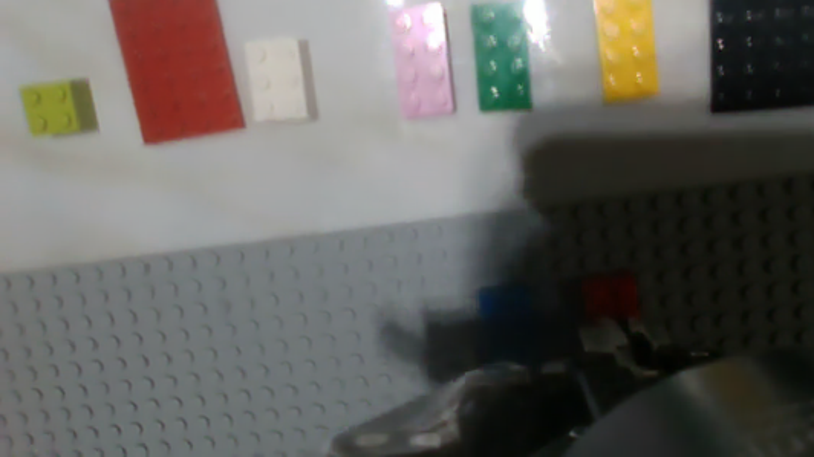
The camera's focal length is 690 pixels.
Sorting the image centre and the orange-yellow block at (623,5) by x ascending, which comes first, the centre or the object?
the centre
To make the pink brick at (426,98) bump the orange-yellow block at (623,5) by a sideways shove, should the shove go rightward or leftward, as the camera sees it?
rightward
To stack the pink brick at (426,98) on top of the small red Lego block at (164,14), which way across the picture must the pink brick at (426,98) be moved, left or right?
left
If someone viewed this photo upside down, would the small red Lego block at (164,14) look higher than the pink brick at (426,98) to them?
no
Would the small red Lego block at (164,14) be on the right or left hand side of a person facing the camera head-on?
right
